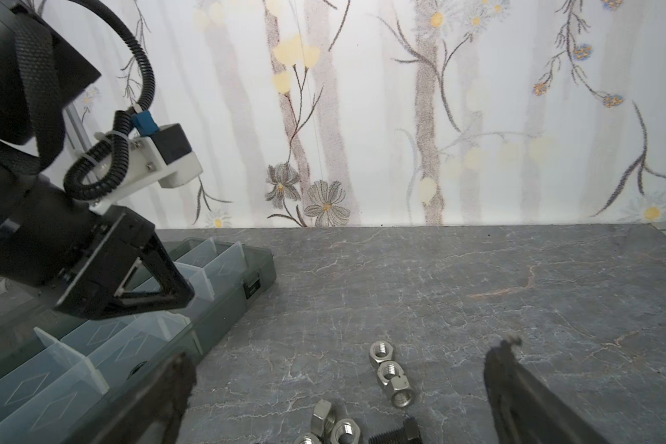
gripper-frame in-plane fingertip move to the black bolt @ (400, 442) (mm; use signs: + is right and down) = (52, 166)
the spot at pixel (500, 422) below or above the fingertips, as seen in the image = below
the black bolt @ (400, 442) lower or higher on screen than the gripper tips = lower
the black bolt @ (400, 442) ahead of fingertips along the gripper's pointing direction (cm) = 6
